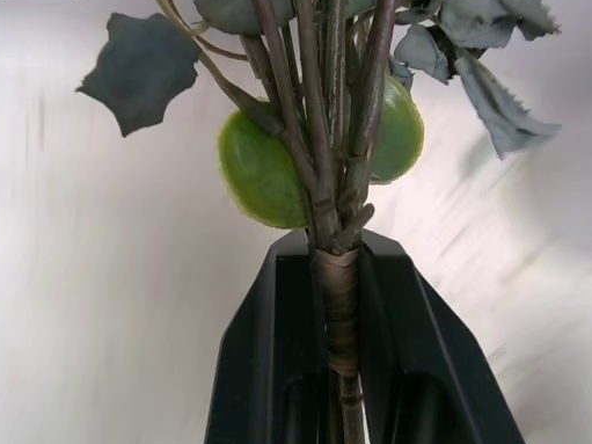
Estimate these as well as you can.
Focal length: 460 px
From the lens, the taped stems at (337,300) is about 3 in away.
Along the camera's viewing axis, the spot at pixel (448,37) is 4 in out.
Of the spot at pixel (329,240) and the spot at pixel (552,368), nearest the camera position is the spot at pixel (329,240).
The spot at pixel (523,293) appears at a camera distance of 11 in.
